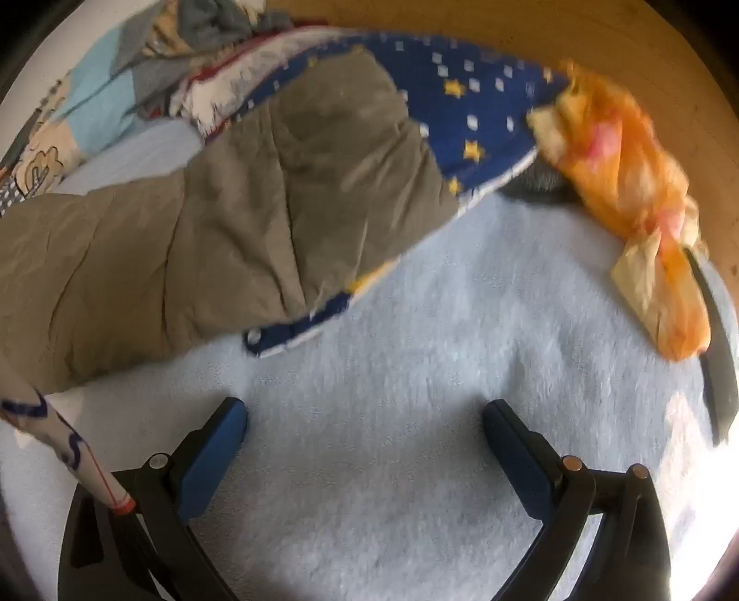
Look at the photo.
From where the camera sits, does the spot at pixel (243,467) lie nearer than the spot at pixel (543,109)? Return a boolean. true
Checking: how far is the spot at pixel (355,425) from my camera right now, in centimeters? around 10.6 cm
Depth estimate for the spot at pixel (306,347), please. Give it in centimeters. around 12.3 cm
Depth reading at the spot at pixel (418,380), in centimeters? around 11.5 cm
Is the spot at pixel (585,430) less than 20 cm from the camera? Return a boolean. true
